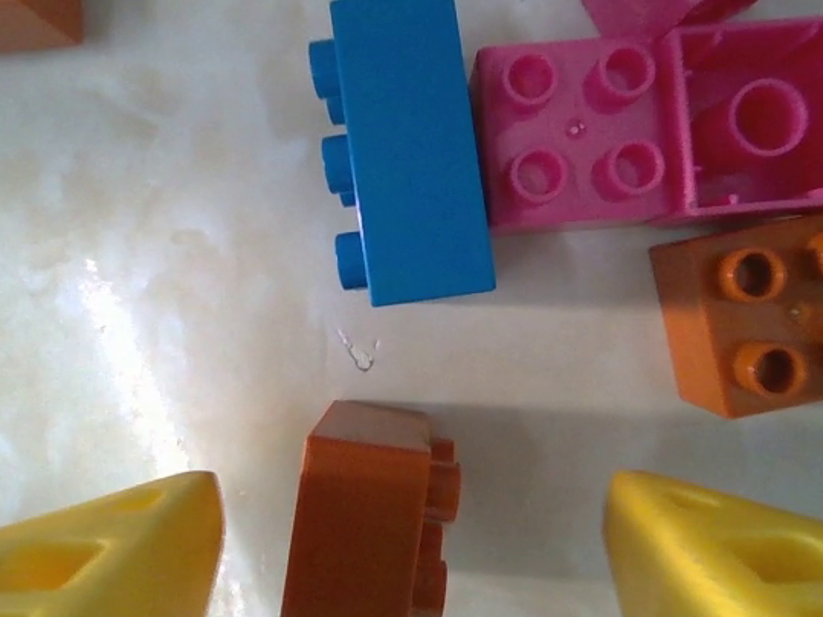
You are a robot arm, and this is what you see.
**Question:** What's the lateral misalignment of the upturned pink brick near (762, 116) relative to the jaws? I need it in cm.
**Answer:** 6.0 right

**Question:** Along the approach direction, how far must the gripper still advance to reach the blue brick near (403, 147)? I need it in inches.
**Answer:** 0.8

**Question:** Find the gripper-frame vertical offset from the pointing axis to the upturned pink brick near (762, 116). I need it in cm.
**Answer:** 5.2 up

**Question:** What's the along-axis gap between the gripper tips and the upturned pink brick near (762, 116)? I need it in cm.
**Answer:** 3.5

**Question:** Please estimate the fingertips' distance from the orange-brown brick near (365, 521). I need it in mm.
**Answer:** 9

